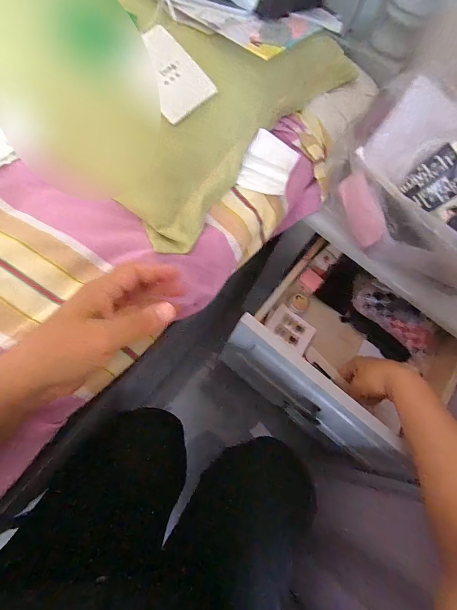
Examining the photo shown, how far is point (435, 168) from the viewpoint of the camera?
0.334 m

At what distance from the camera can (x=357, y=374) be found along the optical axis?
46.0cm

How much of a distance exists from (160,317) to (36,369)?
0.089 metres

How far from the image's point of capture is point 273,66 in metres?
0.364

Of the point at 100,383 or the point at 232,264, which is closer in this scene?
the point at 100,383

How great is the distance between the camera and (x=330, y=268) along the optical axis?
0.565m

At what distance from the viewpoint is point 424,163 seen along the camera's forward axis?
0.338 metres

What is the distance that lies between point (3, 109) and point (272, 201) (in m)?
0.334

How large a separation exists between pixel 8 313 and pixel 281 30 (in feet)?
1.456

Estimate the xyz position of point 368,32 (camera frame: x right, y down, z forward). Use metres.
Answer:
(0.250, -0.484, 0.544)

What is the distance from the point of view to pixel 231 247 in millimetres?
390

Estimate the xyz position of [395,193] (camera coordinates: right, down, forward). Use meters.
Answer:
(0.186, -0.124, 0.340)

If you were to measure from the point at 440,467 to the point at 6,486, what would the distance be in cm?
40.0

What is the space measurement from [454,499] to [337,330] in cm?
39.0

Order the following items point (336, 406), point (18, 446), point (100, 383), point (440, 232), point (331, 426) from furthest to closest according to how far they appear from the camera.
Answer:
point (331, 426) > point (336, 406) > point (440, 232) > point (100, 383) > point (18, 446)

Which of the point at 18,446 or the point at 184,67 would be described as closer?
the point at 18,446

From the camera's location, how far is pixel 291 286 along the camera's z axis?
54.7 centimetres

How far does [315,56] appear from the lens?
17.04 inches

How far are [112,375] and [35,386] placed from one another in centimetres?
10.2

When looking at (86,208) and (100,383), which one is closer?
(100,383)

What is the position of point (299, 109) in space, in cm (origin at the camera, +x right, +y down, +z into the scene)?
(10.9, -30.1, 47.2)

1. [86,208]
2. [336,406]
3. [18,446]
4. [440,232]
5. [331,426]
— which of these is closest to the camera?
[18,446]

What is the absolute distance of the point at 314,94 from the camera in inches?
18.96
